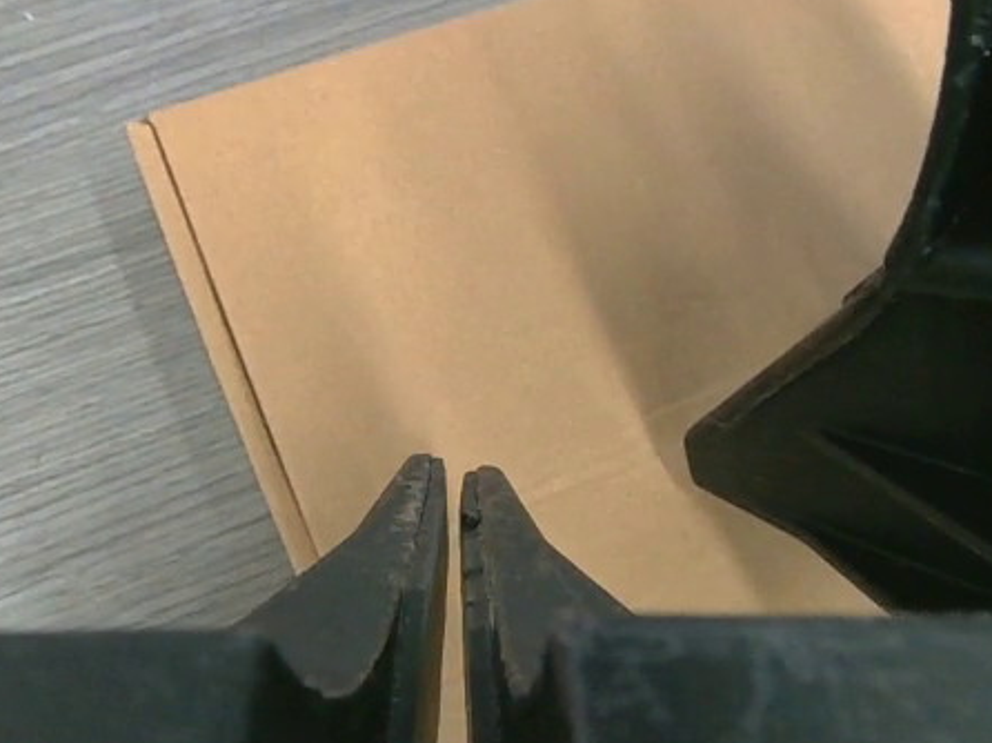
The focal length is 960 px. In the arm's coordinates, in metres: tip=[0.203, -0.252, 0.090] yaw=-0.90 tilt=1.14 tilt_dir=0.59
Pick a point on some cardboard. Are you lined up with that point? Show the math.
Cardboard: pixel (521, 221)
Spot straight below the gripper: (398, 536)
Gap right in the picture ≈ 0.022 m
Gap up in the picture ≈ 0.063 m
Picture right, in the arm's axes = (cos(yaw), sin(yaw)) = (cos(-0.90), sin(-0.90)) = (0.622, -0.783)
Picture up, in the arm's axes = (-sin(yaw), cos(yaw)) = (0.783, 0.622)
Move = gap right × picture right + gap up × picture up = 0.022 × (0.622, -0.783) + 0.063 × (0.783, 0.622) = (0.063, 0.022) m
Target = tip + move = (0.203, -0.252) + (0.063, 0.022) = (0.266, -0.230) m
Distance to move = √(0.063² + 0.022²) = 0.067 m
Lined up (within 0.02 m)? 0.067 ≥ 0.02, so no
